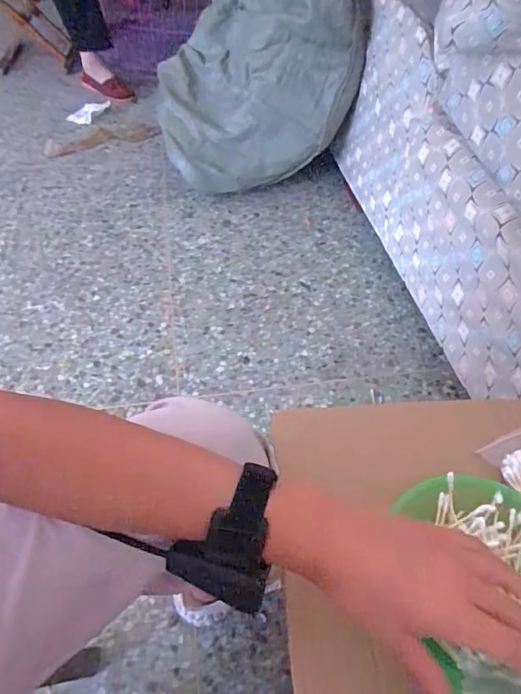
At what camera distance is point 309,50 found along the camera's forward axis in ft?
3.787

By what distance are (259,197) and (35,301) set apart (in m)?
0.700

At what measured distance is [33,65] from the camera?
1.948 m

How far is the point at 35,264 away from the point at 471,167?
1070mm

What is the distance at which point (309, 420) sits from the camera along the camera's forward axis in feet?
1.618

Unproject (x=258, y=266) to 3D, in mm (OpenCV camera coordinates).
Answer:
(-3, -220, 1256)

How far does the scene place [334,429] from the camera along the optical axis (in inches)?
19.23

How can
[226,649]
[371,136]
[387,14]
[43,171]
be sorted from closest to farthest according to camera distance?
[226,649] → [387,14] → [371,136] → [43,171]

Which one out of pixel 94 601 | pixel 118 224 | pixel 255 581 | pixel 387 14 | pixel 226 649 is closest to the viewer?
pixel 255 581

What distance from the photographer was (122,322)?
1122mm

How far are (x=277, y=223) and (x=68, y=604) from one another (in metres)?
1.170

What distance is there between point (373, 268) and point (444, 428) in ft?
2.726

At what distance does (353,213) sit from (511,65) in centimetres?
73.0

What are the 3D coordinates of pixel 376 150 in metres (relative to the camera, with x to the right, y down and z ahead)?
(0.301, -0.515, 1.191)

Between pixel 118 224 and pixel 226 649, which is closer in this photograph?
pixel 226 649

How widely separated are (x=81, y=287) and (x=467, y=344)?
2.998 ft

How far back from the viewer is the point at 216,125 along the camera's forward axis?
1384mm

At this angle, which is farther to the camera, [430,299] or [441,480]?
[430,299]

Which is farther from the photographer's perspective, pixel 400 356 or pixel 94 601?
pixel 400 356

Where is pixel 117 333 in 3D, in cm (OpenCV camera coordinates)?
(-33.0, -3.4, 110.0)

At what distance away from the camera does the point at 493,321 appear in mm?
840

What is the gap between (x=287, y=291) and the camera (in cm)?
120.6

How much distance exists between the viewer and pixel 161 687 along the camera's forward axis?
2.348 feet
